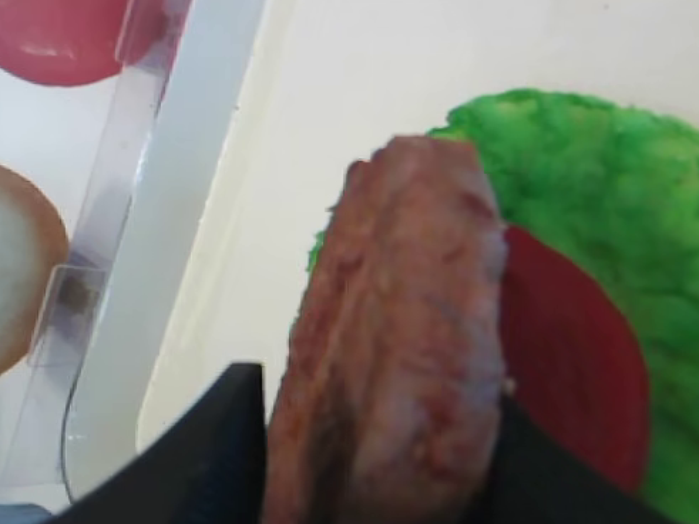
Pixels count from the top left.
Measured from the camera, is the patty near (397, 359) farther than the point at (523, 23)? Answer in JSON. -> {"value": false}
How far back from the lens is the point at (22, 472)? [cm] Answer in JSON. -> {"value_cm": 26.5}
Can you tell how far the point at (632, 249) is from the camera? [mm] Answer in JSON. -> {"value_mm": 138}
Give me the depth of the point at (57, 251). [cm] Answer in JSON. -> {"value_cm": 28.8}
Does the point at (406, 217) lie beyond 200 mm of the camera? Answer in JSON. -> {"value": false}
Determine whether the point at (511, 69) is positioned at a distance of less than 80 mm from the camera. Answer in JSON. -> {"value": false}
